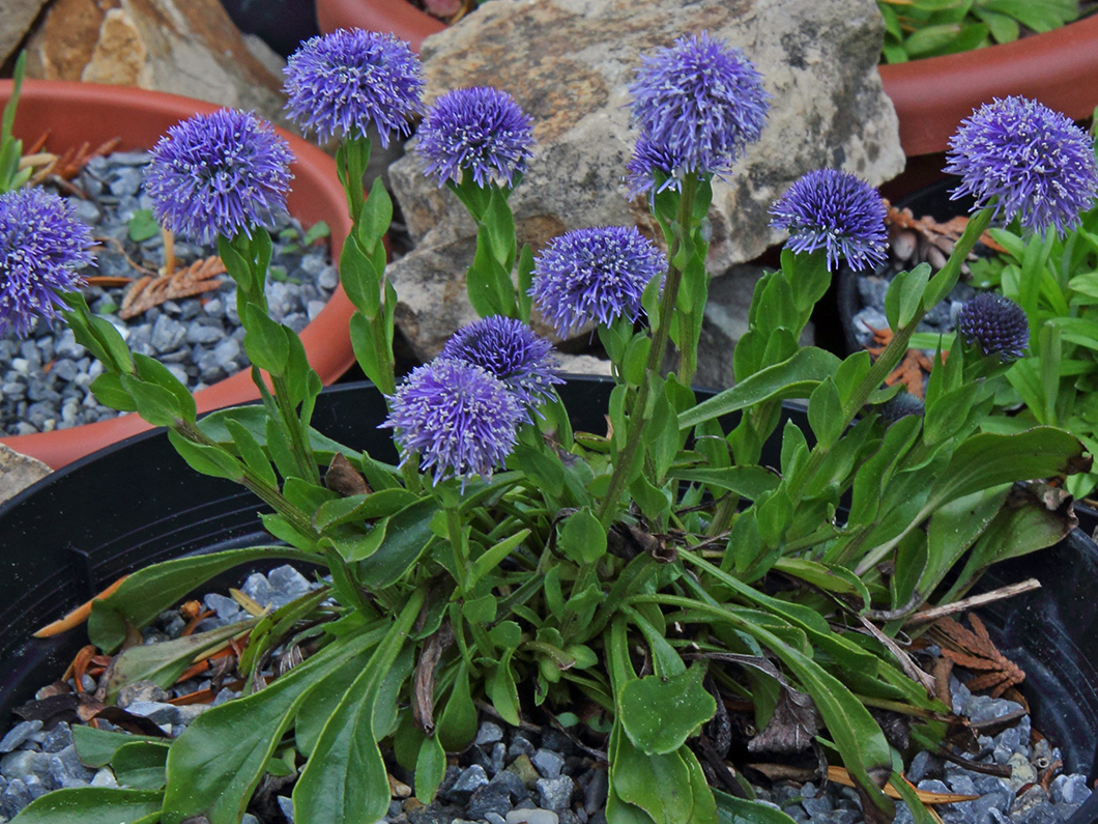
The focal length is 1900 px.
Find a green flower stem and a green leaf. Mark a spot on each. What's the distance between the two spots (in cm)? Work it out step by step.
Green flower stem: at (653, 367), depth ≈ 42.4 cm
Green leaf: at (168, 590), depth ≈ 49.0 cm
Gap across the image ≈ 13.3 cm
Depth gap = 49.0 − 42.4 = 6.6 cm
Distance = √(gap across the image² + depth gap²) = √(13.3² + 6.6²) = 14.8 cm
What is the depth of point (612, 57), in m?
0.65
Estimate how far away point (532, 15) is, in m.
0.68
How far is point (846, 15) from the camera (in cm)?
65.3
